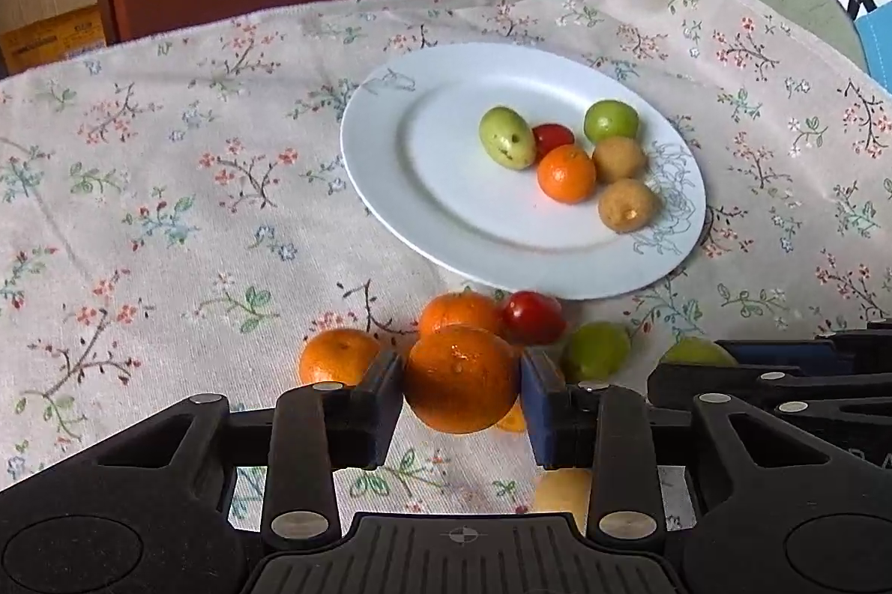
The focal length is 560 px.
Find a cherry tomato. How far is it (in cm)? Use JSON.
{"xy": [531, 314], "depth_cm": 21.7}
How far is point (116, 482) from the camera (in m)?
0.06
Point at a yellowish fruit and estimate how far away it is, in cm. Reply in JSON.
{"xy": [562, 490], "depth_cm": 16.9}
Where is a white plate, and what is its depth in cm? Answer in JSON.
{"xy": [450, 198], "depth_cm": 27.9}
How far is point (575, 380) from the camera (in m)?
0.21
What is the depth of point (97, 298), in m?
0.21
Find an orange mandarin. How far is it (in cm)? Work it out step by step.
Pixel: (460, 373)
Opposite edges: (458, 435), (465, 325)
Size in pixels = √((465 − 458)² + (435 − 325)²) = 110 px
Physical size ≈ 3.0 cm
Distance = focal length × physical size ÷ size in pixels = 560 × 3.0 ÷ 110 = 15.3 cm
